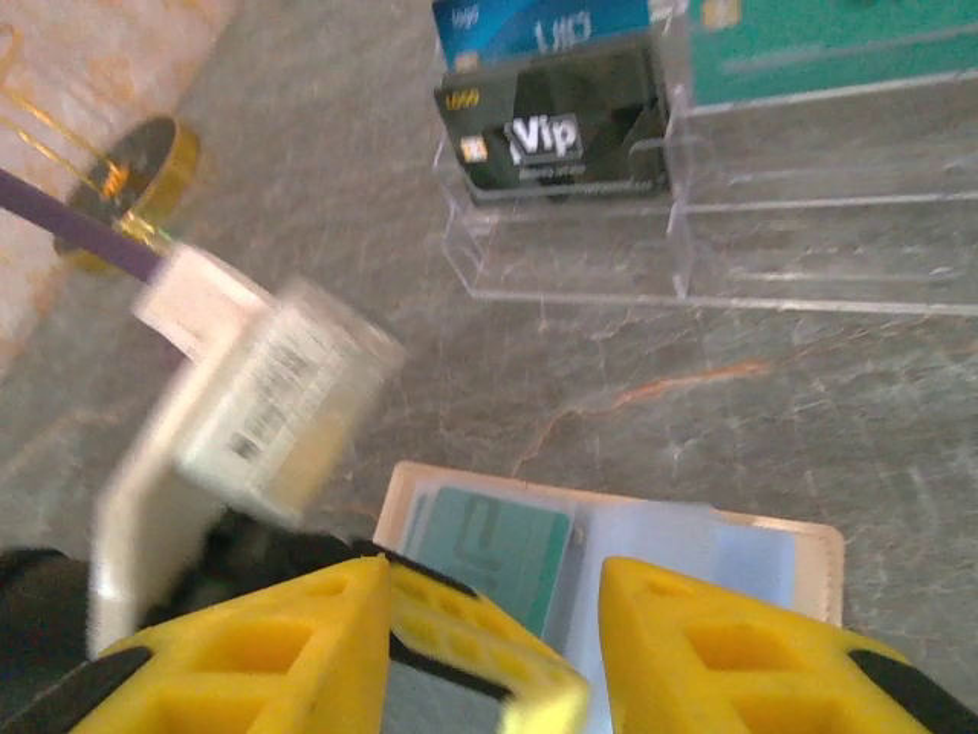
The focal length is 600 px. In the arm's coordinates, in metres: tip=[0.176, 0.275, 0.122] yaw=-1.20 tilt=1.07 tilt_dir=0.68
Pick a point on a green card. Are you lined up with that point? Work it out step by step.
Green card: at (825, 37)
Spot straight below the gripper: (675, 645)
Gap right in the picture ≈ 0.083 m
Gap up in the picture ≈ 0.156 m
Picture right, in the arm's axes = (cos(yaw), sin(yaw)) = (cos(-1.20), sin(-1.20)) = (0.362, -0.932)
Picture up, in the arm's axes = (-sin(yaw), cos(yaw)) = (0.932, 0.362)
Move = gap right × picture right + gap up × picture up = 0.083 × (0.362, -0.932) + 0.156 × (0.932, 0.362) = (0.175, -0.021) m
Goal = tip + move = (0.176, 0.275) + (0.175, -0.021) = (0.351, 0.254) m
Distance to move = √(0.175² + (-0.021)²) = 0.176 m
Lined up (within 0.02 m)? 0.176 ≥ 0.02, so no
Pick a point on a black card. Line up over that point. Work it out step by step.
Black card: at (550, 146)
Spot straight below the gripper: (675, 645)
Gap right in the picture ≈ -0.010 m
Gap up in the picture ≈ 0.170 m
Picture right, in the arm's axes = (cos(yaw), sin(yaw)) = (cos(-1.20), sin(-1.20)) = (0.362, -0.932)
Picture up, in the arm's axes = (-sin(yaw), cos(yaw)) = (0.932, 0.362)
Move = gap right × picture right + gap up × picture up = -0.010 × (0.362, -0.932) + 0.170 × (0.932, 0.362) = (0.155, 0.071) m
Goal = tip + move = (0.176, 0.275) + (0.155, 0.071) = (0.331, 0.346) m
Distance to move = √(0.155² + 0.071²) = 0.170 m
Lined up to begin with (within 0.02 m)? 0.170 ≥ 0.02, so no
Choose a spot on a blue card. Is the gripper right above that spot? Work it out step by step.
Blue card: at (535, 23)
Spot straight below the gripper: (675, 645)
Gap right in the picture ≈ 0.000 m
Gap up in the picture ≈ 0.198 m
Picture right, in the arm's axes = (cos(yaw), sin(yaw)) = (cos(-1.20), sin(-1.20)) = (0.362, -0.932)
Picture up, in the arm's axes = (-sin(yaw), cos(yaw)) = (0.932, 0.362)
Move = gap right × picture right + gap up × picture up = 0.000 × (0.362, -0.932) + 0.198 × (0.932, 0.362) = (0.185, 0.072) m
Goal = tip + move = (0.176, 0.275) + (0.185, 0.072) = (0.361, 0.347) m
Distance to move = √(0.185² + 0.072²) = 0.199 m
Lined up (within 0.02 m)? 0.199 ≥ 0.02, so no
